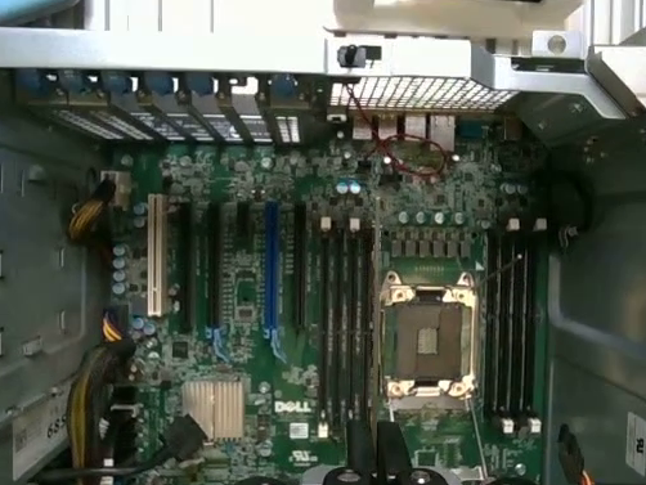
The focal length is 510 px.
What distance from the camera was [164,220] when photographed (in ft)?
1.19

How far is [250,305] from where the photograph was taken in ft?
1.23

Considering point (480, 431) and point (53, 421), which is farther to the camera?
point (480, 431)

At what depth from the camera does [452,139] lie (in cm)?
34.7

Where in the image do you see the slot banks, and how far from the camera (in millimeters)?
[345,318], 375 millimeters

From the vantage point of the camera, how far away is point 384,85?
29.2 cm

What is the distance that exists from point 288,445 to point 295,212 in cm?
17.4

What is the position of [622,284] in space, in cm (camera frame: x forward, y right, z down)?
(29.1, 17.6, 2.5)

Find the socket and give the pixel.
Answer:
[425, 340]

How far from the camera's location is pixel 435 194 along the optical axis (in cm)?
37.7

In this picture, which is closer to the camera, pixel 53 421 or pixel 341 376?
pixel 53 421

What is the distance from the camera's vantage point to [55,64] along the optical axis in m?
0.22

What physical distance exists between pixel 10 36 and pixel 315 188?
208mm

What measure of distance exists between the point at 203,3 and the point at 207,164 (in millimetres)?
127

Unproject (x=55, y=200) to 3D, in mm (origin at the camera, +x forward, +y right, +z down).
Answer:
(305, -159, -25)

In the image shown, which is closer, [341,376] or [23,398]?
[23,398]

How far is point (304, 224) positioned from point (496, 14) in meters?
0.22

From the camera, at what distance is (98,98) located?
26.0 centimetres

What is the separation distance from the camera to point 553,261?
0.38m
